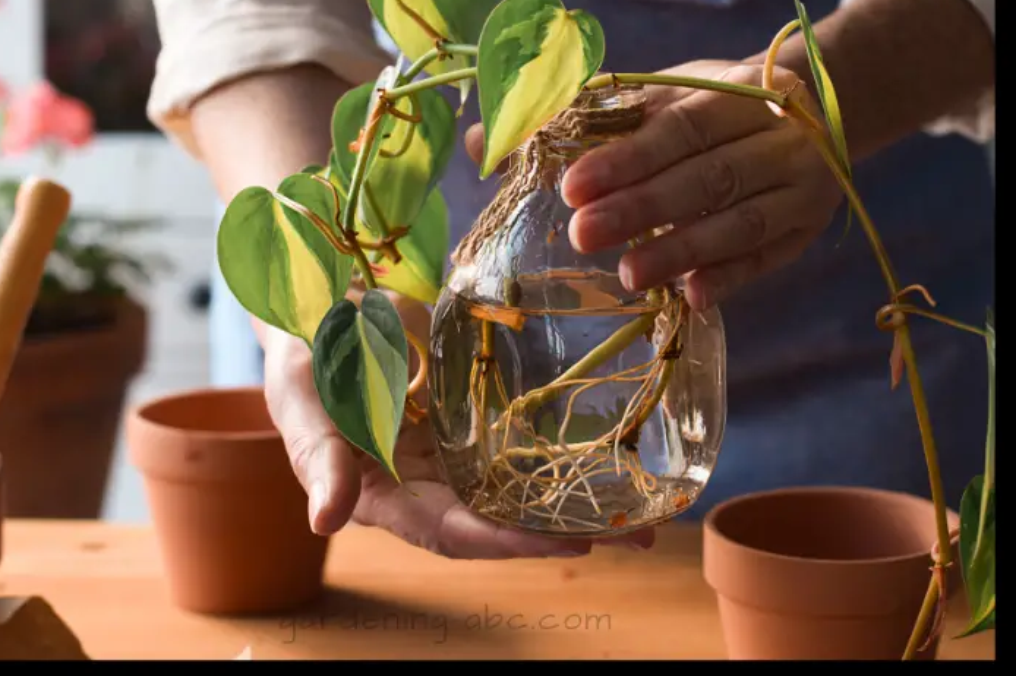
> what depth is pixel (x=258, y=288) at
Measure in centimeters. Just the number.
67
> Tell me how far into the scene the terracotta pot located at (x=820, y=572) sits, measured from the camera. Measure in centimeters. Just the number.
76
> Give an estimate of the distance between the terracotta pot located at (x=820, y=572) and the round glass vase located at (x=570, y=359). Measure in centimeters. Just the number.
15
> Let me know the depth of the pothos plant located at (x=412, y=226). Measure in centimeters. Just the number.
71
